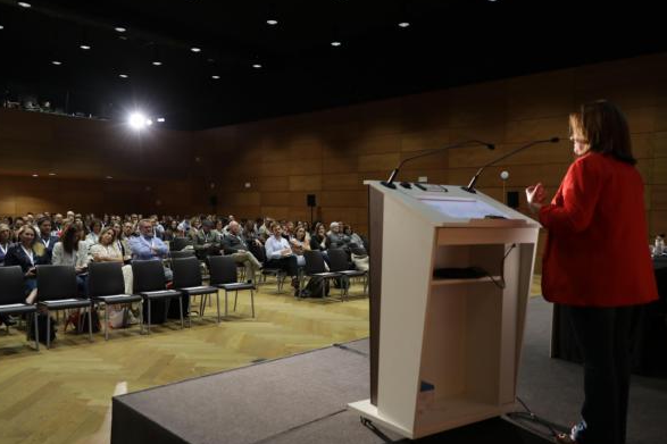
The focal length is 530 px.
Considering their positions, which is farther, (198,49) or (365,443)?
(198,49)

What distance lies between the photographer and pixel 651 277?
212 centimetres

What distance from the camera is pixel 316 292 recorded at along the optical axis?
8.03 m

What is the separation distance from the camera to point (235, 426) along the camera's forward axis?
229cm

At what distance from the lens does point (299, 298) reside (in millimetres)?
7923

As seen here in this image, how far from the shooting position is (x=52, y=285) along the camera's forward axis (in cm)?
511

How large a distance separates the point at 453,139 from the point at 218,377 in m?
10.4

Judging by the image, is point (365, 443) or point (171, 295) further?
point (171, 295)

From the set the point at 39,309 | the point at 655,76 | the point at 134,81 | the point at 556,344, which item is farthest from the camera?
the point at 134,81

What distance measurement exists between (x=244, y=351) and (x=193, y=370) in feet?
2.36

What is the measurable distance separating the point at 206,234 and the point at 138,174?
695cm

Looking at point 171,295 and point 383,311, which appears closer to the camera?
point 383,311

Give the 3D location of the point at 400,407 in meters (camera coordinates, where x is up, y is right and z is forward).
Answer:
(-0.73, 0.26, 2.10)

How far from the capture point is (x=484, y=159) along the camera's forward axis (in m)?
11.8

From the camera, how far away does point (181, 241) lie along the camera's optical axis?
32.1 feet

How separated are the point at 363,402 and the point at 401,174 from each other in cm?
1125

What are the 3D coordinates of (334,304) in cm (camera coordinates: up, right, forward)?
(-116, 1, 743)

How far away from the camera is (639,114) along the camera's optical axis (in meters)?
10.1

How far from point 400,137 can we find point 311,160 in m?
3.02

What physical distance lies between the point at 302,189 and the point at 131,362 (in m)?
11.4

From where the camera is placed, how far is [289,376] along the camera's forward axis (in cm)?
305

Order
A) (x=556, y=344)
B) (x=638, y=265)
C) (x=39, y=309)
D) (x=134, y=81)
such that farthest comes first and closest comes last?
(x=134, y=81)
(x=39, y=309)
(x=556, y=344)
(x=638, y=265)

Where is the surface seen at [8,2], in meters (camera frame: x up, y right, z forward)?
(3.85, -5.71, 9.16)
